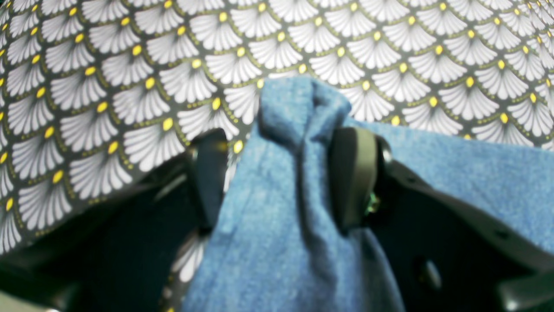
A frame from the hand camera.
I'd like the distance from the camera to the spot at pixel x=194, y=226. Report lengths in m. 0.091
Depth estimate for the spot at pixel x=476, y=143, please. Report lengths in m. 0.126
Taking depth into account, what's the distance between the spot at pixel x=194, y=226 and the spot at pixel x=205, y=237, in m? 0.012
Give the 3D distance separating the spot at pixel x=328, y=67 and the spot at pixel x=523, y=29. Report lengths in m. 0.142
